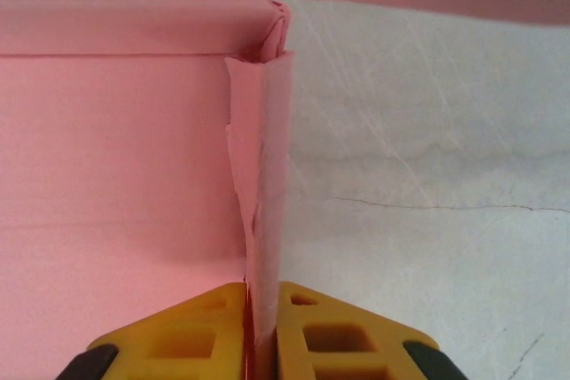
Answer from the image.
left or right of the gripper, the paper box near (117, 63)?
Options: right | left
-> left
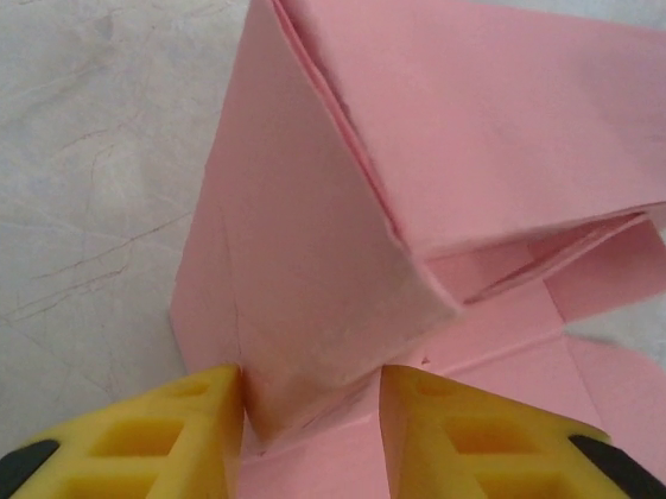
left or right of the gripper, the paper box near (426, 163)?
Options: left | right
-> right
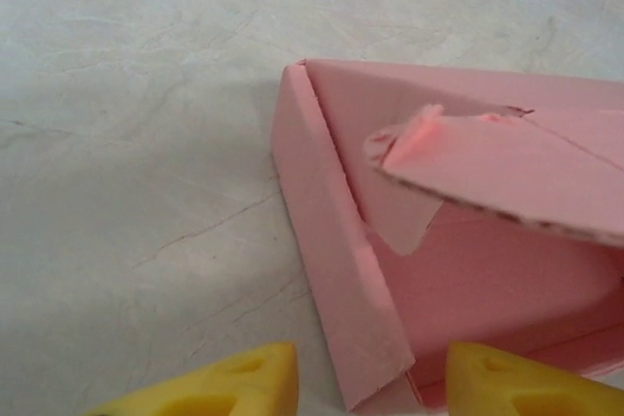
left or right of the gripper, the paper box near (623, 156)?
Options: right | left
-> right
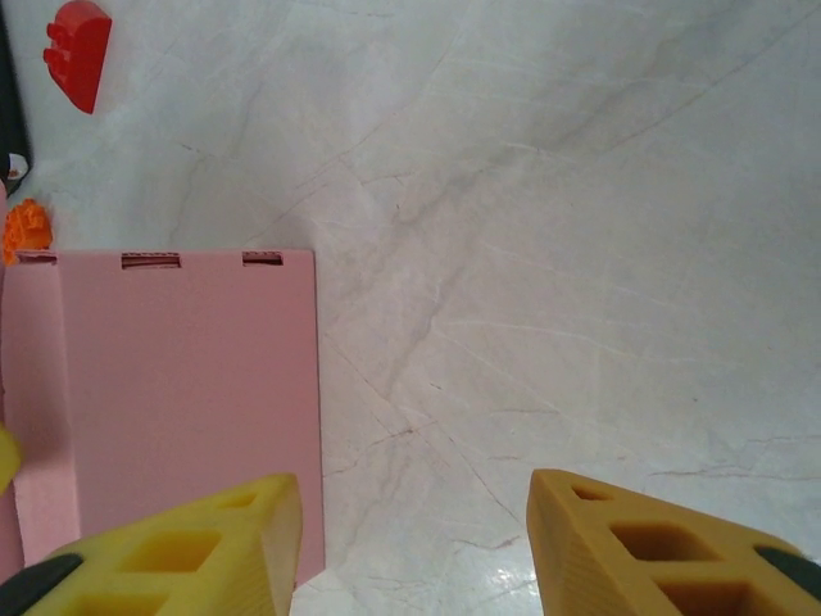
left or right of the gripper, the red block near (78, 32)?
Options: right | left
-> left
